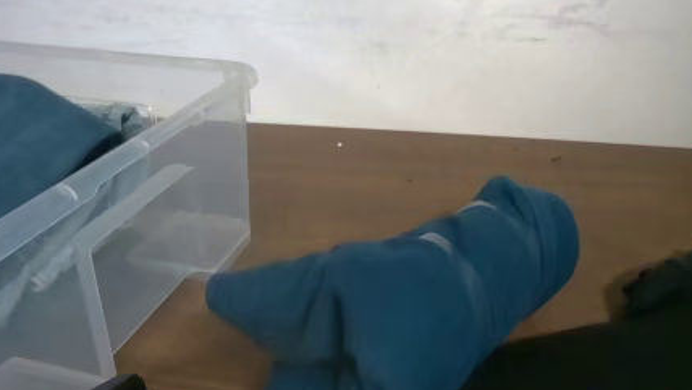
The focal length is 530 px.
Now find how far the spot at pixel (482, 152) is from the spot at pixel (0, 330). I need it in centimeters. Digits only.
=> 46.2
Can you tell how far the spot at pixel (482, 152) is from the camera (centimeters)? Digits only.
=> 57.4
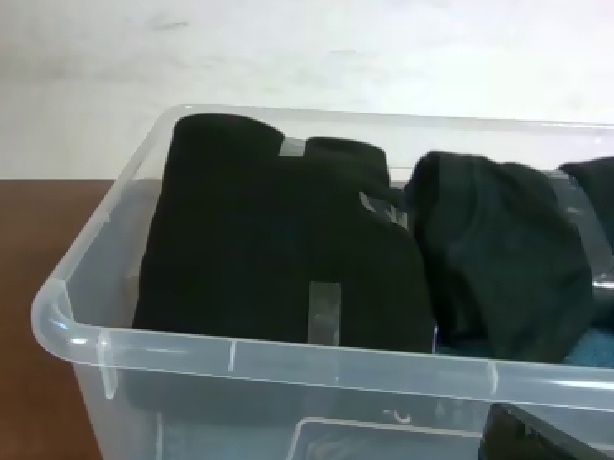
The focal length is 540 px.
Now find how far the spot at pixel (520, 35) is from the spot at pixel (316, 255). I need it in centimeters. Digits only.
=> 48.5
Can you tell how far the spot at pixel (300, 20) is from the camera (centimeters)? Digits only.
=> 56.2
